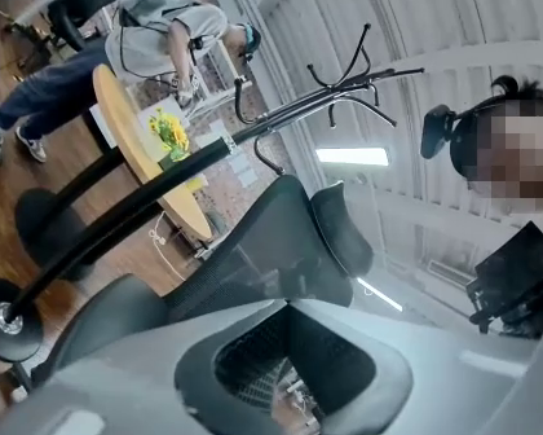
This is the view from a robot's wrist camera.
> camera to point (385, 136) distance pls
1.83 metres.
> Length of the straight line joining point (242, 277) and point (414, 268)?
3.00 metres.
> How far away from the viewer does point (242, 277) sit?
0.42 metres.
